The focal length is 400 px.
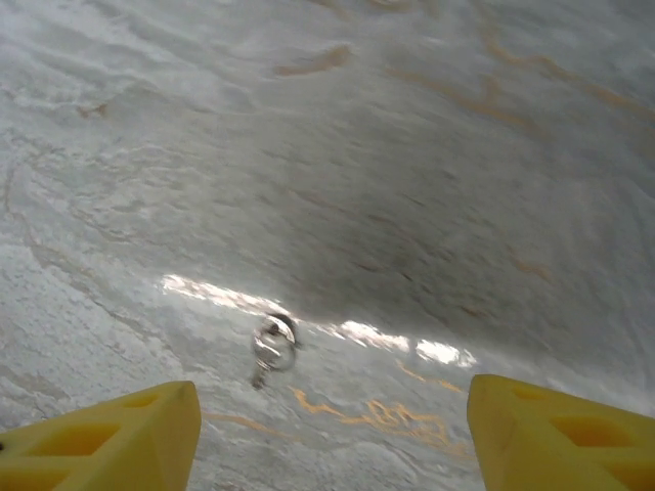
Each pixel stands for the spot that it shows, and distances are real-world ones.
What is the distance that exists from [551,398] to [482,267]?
0.172 ft

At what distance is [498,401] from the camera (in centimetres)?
7.9

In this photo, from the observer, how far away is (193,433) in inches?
3.63

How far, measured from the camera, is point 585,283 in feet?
0.389

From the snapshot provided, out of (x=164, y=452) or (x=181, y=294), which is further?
(x=181, y=294)

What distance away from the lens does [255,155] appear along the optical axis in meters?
0.131

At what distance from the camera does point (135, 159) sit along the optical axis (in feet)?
0.459

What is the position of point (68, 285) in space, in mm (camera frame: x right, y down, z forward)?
(-103, 16, 156)

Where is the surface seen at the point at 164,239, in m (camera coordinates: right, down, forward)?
(-0.059, -0.002, 0.144)

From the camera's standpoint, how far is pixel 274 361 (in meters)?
0.144

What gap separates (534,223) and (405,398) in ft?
0.233

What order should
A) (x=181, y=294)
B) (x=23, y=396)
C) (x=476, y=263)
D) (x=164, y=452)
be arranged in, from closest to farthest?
(x=164, y=452) < (x=476, y=263) < (x=181, y=294) < (x=23, y=396)

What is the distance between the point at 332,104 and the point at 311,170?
0.021m

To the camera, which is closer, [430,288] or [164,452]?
[164,452]

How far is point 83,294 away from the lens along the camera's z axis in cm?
15.5

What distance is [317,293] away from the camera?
13.6 centimetres

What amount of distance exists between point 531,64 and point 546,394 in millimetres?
87
